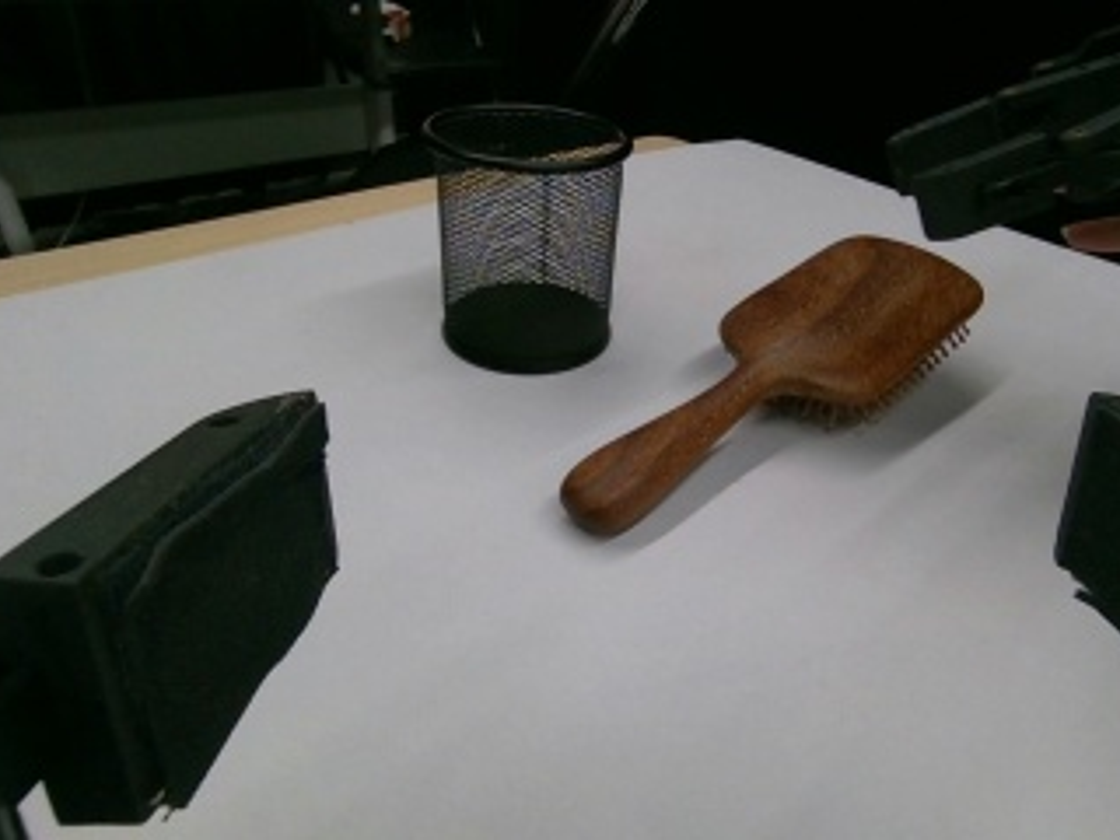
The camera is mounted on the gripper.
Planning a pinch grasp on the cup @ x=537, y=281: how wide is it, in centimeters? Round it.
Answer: 7 centimeters
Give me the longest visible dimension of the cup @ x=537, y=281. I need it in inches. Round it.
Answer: 5 inches
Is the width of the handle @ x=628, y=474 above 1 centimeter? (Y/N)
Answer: Y
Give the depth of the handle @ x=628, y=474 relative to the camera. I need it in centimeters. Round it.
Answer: 27 centimeters
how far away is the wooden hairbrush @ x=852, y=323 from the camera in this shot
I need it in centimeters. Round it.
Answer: 33 centimeters
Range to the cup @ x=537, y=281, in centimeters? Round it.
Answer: 33 centimeters
